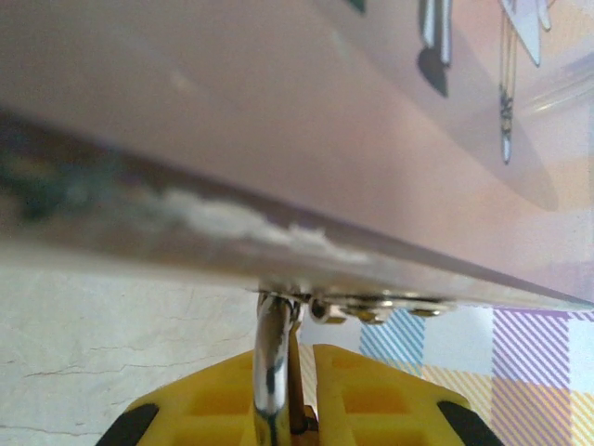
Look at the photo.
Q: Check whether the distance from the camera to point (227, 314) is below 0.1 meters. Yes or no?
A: No
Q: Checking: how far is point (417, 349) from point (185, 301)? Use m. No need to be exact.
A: 0.40 meters
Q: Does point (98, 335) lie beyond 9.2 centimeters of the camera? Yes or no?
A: Yes
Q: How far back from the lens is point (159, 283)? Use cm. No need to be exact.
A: 20 centimeters
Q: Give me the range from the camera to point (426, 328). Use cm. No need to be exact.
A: 51 centimeters
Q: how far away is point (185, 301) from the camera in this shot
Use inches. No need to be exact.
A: 9 inches
